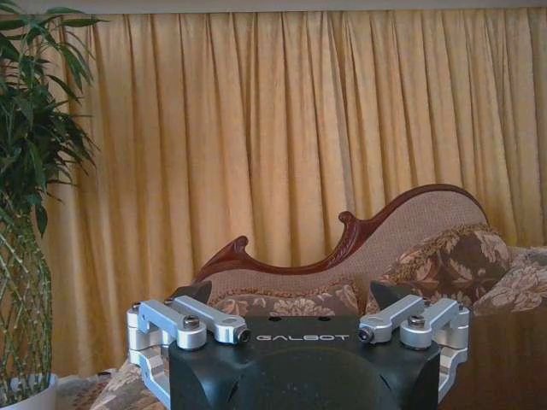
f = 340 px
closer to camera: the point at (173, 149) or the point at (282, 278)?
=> The point at (282, 278)
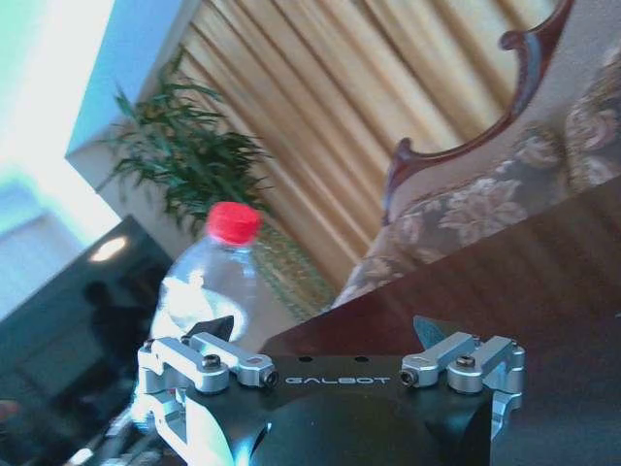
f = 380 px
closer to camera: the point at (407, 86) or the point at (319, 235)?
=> The point at (407, 86)
